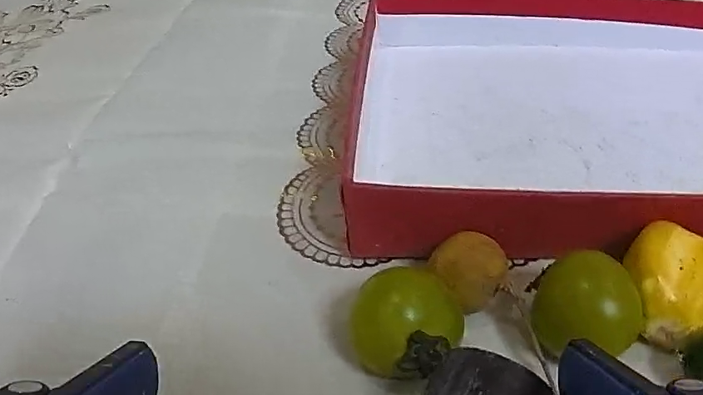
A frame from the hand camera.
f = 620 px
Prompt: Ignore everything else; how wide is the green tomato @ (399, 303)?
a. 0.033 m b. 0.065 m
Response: a.

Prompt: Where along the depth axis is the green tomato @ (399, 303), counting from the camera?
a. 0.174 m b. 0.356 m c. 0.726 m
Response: a.

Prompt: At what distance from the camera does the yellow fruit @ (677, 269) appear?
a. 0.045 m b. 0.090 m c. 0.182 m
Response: c.

